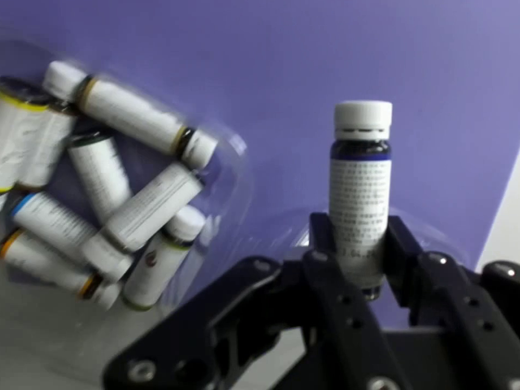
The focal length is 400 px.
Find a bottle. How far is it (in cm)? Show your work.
Pixel: (359, 188)
Endpoints: (329, 198), (389, 201)
Span in pixels = sqrt((389 - 329)^2 + (201 - 198)^2) = 60 px
True span ≈ 2.3 cm
Distance = focal length * true span / span in pixels = 400 * 2.3 / 60 = 15.3 cm
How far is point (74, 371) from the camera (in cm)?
31.0
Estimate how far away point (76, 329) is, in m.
0.295
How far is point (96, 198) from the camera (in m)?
0.231
